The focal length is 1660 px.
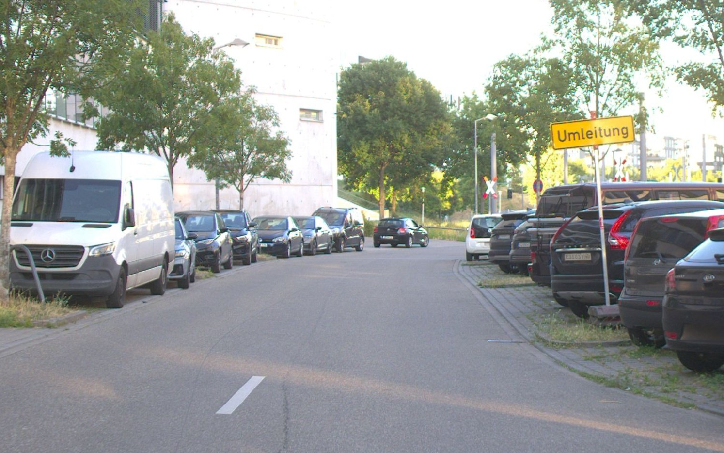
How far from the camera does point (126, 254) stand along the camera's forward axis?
2588 cm

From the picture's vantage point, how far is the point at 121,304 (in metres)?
27.2

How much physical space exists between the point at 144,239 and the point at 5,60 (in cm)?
467

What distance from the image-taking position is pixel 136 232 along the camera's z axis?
87.0 feet

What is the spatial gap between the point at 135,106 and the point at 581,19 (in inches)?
405

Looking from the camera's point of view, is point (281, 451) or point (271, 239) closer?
point (281, 451)

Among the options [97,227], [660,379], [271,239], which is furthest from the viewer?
[271,239]

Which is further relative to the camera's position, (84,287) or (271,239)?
(271,239)

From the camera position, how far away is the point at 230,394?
14.2m

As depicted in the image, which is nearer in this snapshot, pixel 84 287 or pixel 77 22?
pixel 77 22

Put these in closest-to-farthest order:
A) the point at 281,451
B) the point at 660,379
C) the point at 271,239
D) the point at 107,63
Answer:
the point at 281,451 < the point at 660,379 < the point at 107,63 < the point at 271,239

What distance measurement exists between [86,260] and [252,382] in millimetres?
10834

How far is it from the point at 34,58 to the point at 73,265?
477cm

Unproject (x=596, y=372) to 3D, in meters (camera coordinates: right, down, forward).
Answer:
(2.33, 1.44, 16.52)

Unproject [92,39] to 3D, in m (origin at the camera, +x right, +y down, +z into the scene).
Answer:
(-3.65, -2.52, 22.54)

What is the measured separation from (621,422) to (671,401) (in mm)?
1730

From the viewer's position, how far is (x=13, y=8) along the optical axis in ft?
71.7

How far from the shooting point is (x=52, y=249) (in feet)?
84.0

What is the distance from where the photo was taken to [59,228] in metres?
26.0

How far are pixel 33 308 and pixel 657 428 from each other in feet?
41.1

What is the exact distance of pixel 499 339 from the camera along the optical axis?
69.7 ft

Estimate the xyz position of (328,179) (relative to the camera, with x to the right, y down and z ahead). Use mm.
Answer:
(-1522, -2171, 76567)

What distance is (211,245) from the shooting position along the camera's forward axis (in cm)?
3600
